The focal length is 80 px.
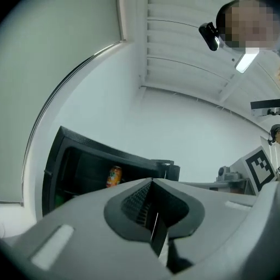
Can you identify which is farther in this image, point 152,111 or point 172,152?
point 152,111

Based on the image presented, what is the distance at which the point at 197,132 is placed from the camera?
142.5 cm

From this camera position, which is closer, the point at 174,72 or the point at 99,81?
the point at 99,81

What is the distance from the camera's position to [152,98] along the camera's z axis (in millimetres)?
1722

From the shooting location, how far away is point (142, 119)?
61.17 inches

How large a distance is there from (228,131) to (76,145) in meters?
2.711

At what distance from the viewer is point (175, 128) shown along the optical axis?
1471 mm

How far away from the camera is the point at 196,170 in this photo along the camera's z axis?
1227 mm

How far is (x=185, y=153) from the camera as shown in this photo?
132.4 cm

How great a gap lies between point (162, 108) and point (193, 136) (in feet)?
2.830

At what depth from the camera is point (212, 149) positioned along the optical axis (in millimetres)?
1303

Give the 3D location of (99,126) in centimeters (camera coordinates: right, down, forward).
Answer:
(-44.1, -14.2, 85.9)

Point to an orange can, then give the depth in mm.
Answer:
[113, 177], 381 mm

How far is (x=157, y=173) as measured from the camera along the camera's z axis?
11.98 inches

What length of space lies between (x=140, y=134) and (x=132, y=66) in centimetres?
120.0

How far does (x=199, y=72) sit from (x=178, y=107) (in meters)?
0.936

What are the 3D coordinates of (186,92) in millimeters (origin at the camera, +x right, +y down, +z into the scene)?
(1112, -1173, 1644)

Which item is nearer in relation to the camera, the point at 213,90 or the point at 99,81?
the point at 99,81
